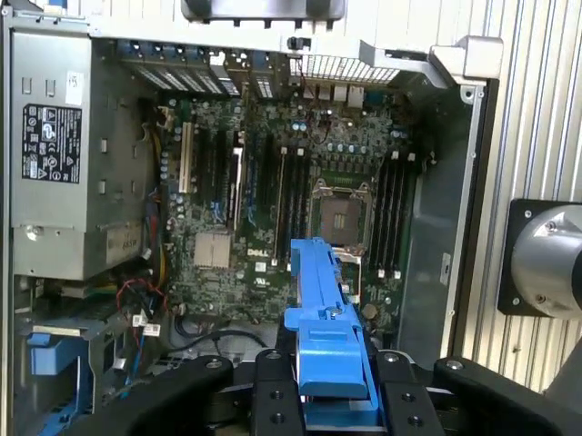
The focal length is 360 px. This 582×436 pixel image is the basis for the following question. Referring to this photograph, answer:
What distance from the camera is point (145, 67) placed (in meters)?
0.353

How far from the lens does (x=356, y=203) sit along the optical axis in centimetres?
46.3

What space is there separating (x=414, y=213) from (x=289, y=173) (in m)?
0.169

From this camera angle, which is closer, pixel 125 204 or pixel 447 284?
pixel 447 284

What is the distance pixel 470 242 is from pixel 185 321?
0.365m

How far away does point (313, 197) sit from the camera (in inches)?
18.16

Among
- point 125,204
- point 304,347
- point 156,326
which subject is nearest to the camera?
point 304,347

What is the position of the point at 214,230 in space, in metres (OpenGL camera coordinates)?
(-0.099, -0.009, -0.466)

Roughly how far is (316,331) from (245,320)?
382 mm

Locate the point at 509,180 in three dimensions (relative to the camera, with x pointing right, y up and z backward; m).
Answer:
(0.299, 0.059, -0.487)

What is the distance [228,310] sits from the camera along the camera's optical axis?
18.90 inches

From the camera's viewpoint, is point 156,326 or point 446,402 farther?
point 156,326

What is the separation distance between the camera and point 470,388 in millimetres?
105

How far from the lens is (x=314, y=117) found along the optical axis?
451 mm

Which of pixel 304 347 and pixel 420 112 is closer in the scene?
pixel 304 347

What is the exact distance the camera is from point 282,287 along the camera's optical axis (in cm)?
47.6

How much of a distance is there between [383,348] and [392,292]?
3.13 inches

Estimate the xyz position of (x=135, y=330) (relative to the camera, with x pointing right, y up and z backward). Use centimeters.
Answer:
(-18.3, -12.6, -42.1)

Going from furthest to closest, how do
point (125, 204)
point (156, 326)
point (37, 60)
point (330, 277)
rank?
1. point (156, 326)
2. point (125, 204)
3. point (37, 60)
4. point (330, 277)

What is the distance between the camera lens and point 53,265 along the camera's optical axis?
32.3cm

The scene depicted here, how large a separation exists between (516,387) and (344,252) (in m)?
0.377

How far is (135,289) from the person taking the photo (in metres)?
0.412

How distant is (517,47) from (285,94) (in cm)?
31.5
